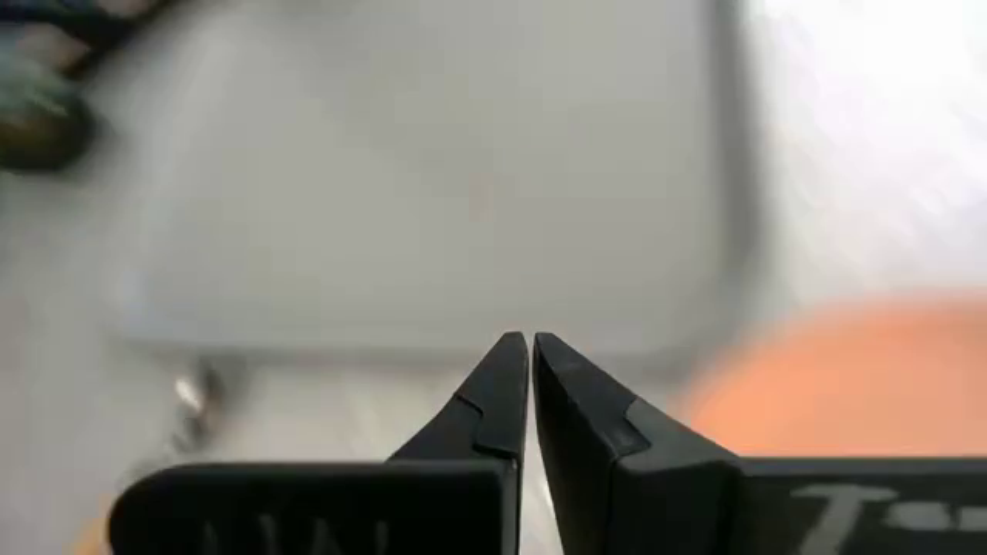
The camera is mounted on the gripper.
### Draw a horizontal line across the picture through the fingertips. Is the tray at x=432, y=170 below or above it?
In the picture, the tray at x=432, y=170 is above the fingertips.

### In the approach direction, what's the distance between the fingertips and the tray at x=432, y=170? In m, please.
0.225 m forward.

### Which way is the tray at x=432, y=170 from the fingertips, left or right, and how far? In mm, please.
Probably 48 mm left.

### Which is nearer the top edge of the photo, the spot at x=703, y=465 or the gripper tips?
The gripper tips are nearer the top of the photo than the spot at x=703, y=465.

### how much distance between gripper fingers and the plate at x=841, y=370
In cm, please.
Roughly 15.6 cm.

